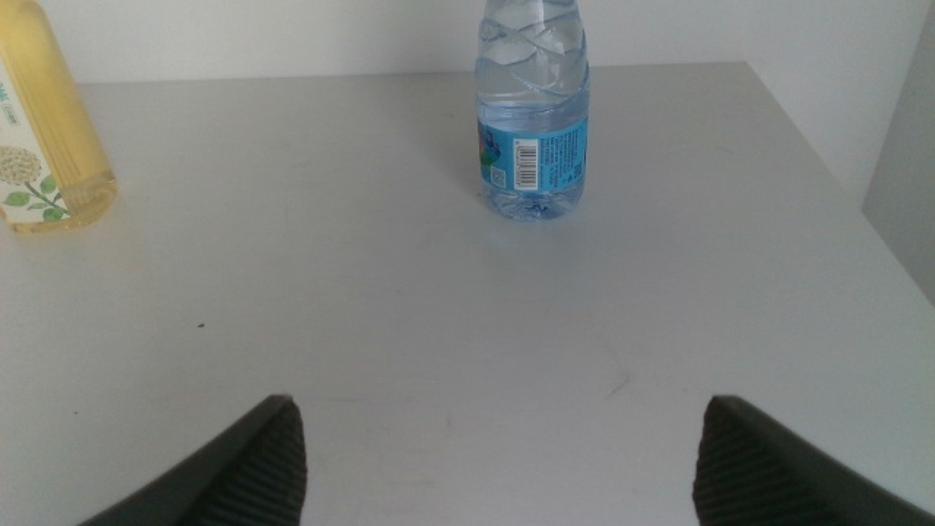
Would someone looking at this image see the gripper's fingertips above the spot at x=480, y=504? Yes
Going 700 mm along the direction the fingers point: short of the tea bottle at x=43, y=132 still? No
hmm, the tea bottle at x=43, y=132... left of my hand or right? Left
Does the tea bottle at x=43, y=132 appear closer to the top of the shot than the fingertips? Yes
